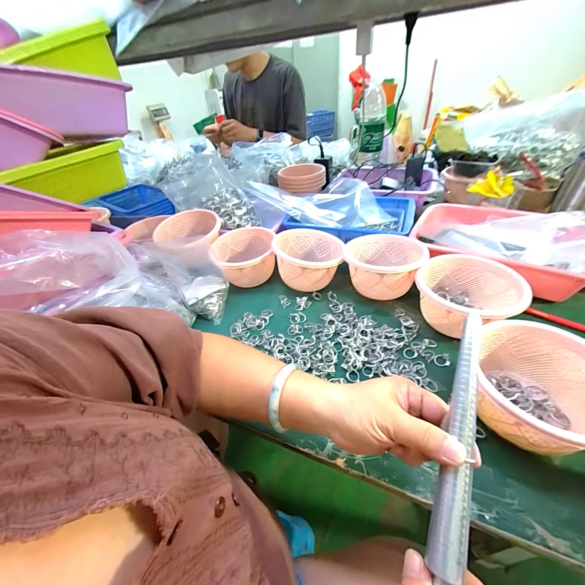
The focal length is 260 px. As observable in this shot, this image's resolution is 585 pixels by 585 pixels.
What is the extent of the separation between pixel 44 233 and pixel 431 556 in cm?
54.9

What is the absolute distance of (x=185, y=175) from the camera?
44.62 inches

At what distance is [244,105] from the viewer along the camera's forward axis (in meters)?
1.460

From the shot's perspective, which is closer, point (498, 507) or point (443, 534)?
point (443, 534)

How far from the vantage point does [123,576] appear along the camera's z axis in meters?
0.140

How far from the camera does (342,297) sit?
0.541 metres

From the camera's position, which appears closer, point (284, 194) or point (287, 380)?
point (287, 380)

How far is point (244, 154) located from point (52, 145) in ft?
2.111

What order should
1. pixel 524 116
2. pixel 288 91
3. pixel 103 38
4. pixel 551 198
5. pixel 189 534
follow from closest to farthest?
pixel 189 534 < pixel 103 38 < pixel 551 198 < pixel 524 116 < pixel 288 91

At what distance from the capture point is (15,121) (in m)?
0.356

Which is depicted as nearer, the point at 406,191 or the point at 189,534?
the point at 189,534

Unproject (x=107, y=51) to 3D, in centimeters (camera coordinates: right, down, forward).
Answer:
(-30.4, -39.6, 43.3)

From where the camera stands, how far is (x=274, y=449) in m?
0.977

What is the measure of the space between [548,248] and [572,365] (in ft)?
0.992

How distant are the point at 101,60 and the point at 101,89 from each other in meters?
0.040

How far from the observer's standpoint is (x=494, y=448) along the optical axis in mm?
308

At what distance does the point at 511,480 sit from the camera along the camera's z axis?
0.937ft

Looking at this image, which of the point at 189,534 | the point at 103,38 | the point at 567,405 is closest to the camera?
the point at 189,534

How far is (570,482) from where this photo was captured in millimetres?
278

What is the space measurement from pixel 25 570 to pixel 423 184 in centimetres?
97.8

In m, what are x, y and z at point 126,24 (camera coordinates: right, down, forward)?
(-0.310, -0.499, 0.492)

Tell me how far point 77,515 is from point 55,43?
592 mm

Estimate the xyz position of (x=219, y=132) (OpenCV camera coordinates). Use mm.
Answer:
(-324, -715, 1180)
